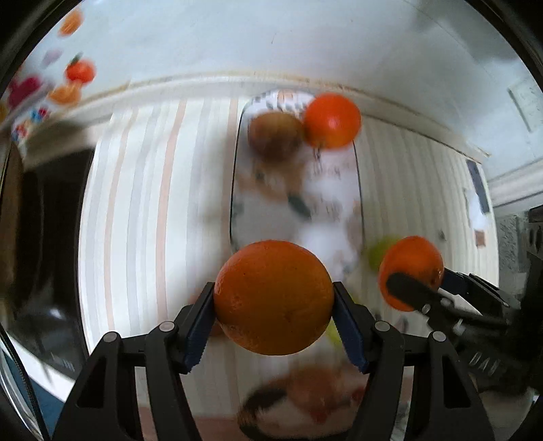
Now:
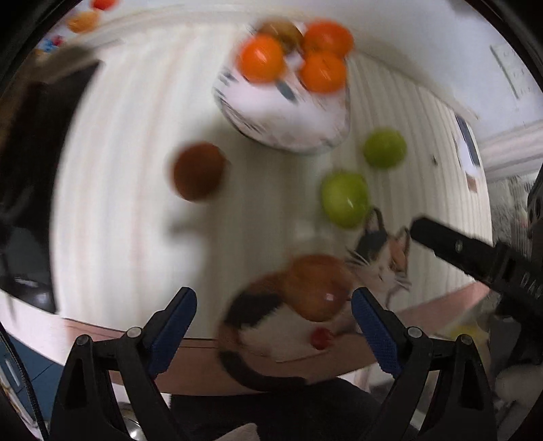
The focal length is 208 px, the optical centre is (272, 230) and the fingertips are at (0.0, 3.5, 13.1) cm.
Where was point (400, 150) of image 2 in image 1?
[406, 246]
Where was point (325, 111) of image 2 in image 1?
[337, 219]
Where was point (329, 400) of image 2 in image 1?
out of view
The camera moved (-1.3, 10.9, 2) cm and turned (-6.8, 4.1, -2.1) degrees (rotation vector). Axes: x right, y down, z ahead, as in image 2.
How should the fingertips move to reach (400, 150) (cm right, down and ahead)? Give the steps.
Same point in image 1: (406, 246)
Lens distortion: too large to triangulate
Estimated depth: about 19.6 cm
Right of the camera: about 14.8 cm
Down from the camera: about -9.3 cm
Offset = (right, down, depth) - fingertips = (14.8, -9.3, 19.6) - (0.0, 3.5, 13.1) = (14.8, -12.8, 6.5) cm
Would closing now pinch that exact spot? no
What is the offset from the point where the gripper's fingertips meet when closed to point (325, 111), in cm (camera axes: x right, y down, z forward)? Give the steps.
Same point in image 1: (337, 219)
Lens distortion: too large to triangulate
Estimated depth: about 23.0 cm
Right of the camera: about 6.8 cm
Down from the camera: about -15.3 cm
Offset = (right, down, depth) - fingertips = (6.8, -15.3, 23.0) - (0.0, 3.5, 13.1) = (6.8, -18.8, 9.9) cm
Would closing now pinch that exact spot? no
